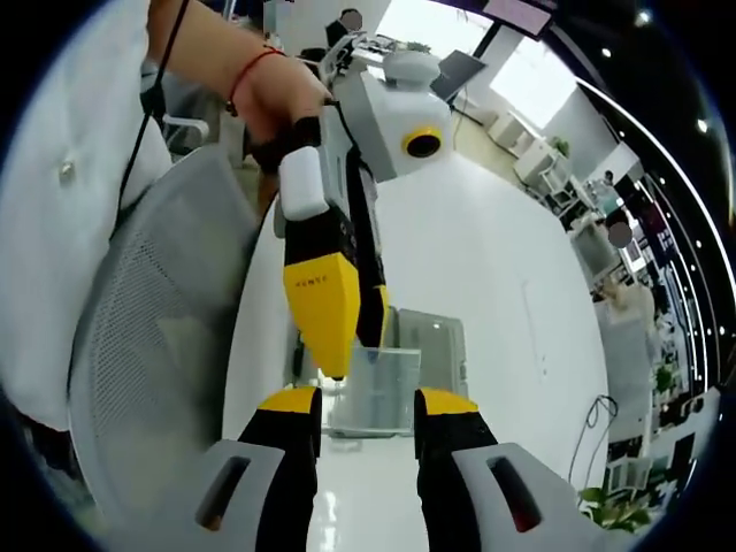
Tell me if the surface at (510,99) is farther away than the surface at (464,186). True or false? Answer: True
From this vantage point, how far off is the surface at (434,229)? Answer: Around 47.2cm
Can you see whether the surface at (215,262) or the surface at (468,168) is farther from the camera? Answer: The surface at (468,168)
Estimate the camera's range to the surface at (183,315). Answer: Around 20.6cm
